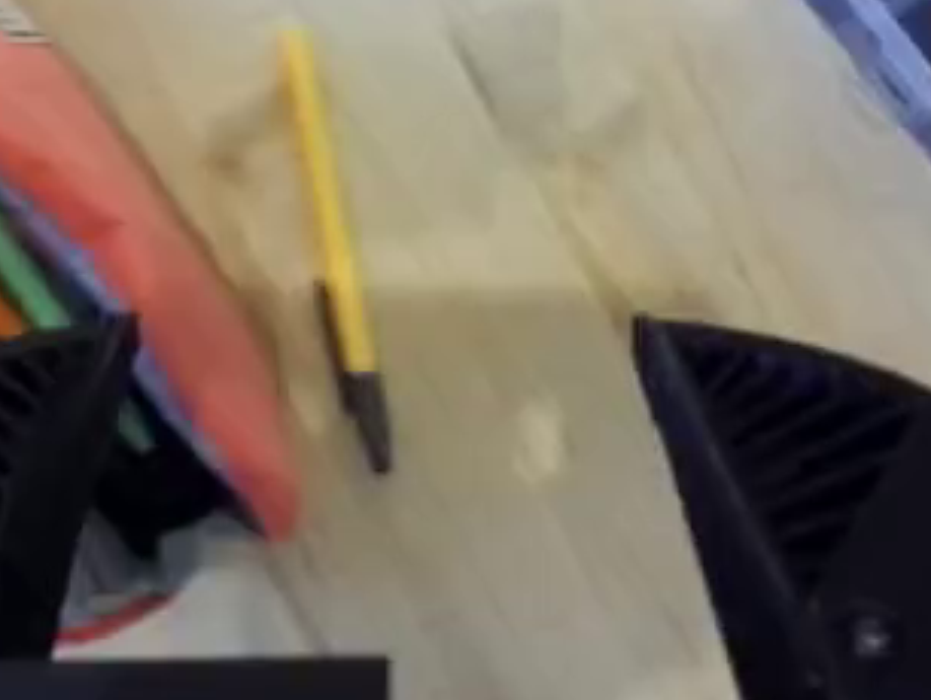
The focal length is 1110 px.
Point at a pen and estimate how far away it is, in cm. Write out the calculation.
Location: (339, 290)
Edges: (284, 33), (377, 473)
Apparent size = sqrt((377 - 284)^2 + (473 - 33)^2) = 450 px
Physical size: about 14.5 cm
Depth = focal length * physical size / apparent size = 1110 * 14.5 / 450 = 35.8 cm
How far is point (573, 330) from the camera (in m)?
0.37
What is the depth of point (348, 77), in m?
0.36
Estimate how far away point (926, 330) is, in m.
0.38
